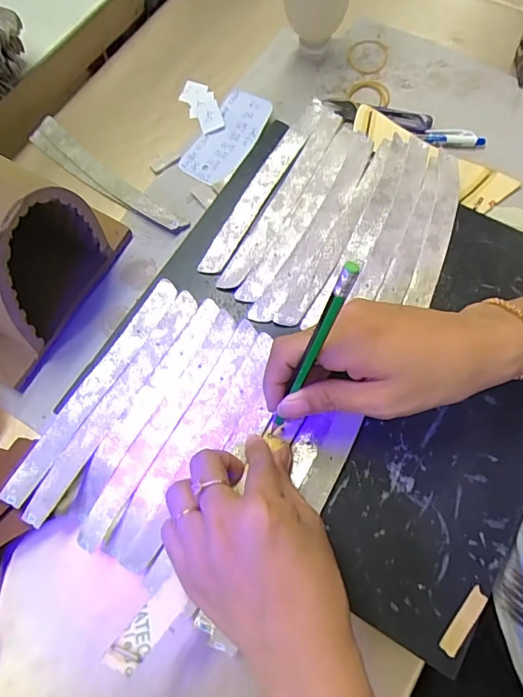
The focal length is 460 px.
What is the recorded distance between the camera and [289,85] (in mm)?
473

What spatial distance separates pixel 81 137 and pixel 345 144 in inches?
10.12

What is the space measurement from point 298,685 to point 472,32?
0.607 metres

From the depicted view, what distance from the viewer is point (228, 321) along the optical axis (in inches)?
13.53

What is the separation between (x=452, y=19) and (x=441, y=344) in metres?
0.451

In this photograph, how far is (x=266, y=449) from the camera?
11.44 inches

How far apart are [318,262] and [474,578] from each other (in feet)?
0.774

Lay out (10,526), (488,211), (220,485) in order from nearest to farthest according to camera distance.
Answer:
(220,485) < (10,526) < (488,211)

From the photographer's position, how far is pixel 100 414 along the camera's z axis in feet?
1.060

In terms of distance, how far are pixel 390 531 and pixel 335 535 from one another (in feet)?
0.117

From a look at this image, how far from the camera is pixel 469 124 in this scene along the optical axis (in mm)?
453

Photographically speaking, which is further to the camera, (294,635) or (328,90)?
(328,90)

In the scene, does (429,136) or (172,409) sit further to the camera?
(429,136)

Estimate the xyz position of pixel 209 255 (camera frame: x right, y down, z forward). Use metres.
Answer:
(-0.040, -0.072, 0.359)

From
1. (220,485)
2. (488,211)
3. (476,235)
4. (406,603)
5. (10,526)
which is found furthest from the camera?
(488,211)

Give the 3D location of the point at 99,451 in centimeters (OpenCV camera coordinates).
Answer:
(-11.1, 7.0, 31.8)

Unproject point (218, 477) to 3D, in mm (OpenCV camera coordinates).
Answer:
(-24, 70, 253)

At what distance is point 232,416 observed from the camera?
32.0cm

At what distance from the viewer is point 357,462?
0.312m

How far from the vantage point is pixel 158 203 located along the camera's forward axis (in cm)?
42.6

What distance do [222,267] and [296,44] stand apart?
28.6 centimetres

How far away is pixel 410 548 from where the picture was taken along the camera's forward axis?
0.294m
